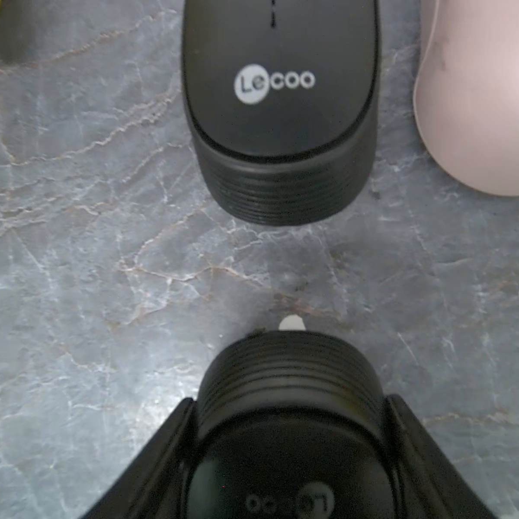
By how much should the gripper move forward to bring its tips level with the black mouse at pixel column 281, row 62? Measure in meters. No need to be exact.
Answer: 0.02 m
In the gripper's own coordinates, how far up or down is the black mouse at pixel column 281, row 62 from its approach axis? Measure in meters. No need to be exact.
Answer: up: 0.09 m
